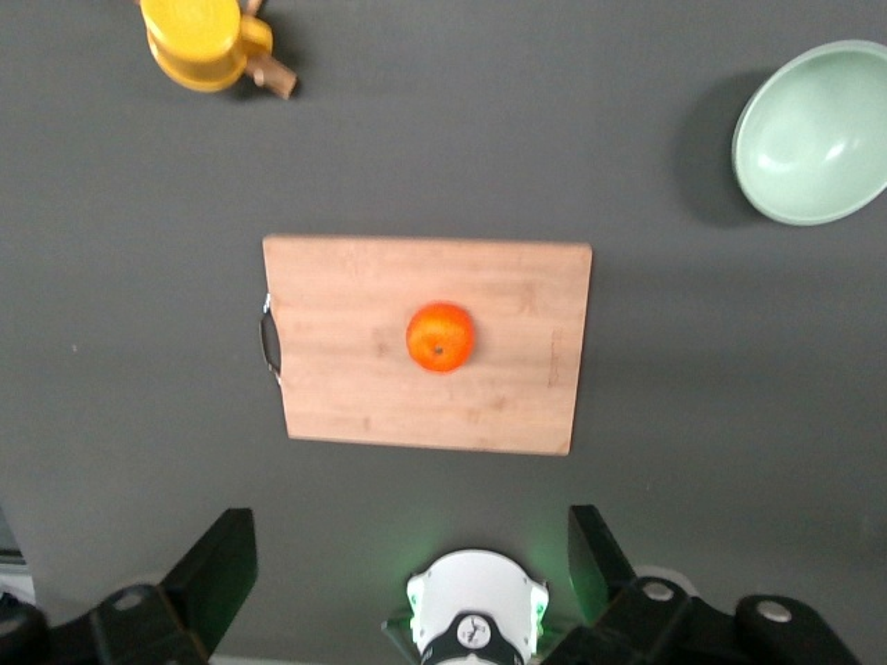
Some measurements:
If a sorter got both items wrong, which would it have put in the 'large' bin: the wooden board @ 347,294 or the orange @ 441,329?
The orange.
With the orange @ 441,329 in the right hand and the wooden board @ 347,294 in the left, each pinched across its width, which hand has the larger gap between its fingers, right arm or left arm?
Left arm.
